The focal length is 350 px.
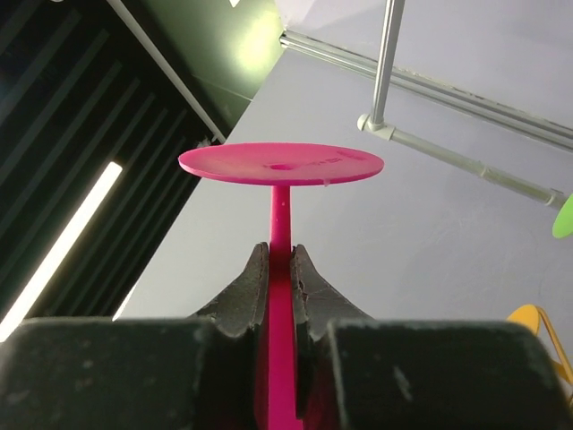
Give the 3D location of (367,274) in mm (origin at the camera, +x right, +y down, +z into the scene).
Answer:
(176, 127, 758)

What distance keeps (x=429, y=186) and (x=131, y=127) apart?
1832 mm

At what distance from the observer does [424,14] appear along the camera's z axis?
0.647 metres

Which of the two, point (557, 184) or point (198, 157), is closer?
point (198, 157)

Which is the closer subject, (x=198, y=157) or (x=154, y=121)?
(x=198, y=157)

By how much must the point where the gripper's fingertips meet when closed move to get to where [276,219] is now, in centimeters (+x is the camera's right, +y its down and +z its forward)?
(-0.2, -1.5, -2.3)

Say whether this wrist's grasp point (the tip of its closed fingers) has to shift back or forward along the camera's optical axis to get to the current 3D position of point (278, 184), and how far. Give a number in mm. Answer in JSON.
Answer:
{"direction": "back", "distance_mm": 35}

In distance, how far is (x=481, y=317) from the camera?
690 mm

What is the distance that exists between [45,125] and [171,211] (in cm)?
119.7

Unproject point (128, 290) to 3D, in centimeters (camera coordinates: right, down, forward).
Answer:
(-124.5, 58.8, 274.3)

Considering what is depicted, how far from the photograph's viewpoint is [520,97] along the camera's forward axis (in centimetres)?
70.7

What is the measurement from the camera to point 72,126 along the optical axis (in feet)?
5.834

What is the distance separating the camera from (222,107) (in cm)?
233.4

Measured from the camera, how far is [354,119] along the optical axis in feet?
2.804

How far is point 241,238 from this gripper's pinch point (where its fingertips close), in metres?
0.683

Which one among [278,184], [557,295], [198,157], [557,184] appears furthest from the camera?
[557,184]

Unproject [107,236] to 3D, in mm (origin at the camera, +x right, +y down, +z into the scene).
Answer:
(-1181, 132, 2300)

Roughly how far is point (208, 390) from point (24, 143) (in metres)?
2.027

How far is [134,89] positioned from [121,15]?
46.9cm

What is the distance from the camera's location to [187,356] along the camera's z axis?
3.2 centimetres

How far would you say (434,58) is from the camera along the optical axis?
0.739m

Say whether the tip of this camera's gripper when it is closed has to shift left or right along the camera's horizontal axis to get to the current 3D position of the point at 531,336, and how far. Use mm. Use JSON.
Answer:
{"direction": "right", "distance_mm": 26}

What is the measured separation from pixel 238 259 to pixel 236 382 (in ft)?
2.533

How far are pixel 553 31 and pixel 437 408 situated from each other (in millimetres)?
721

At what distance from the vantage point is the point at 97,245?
2.252 m

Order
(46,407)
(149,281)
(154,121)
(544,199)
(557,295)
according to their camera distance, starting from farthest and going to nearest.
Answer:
(154,121) → (149,281) → (557,295) → (544,199) → (46,407)

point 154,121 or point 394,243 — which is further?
point 154,121
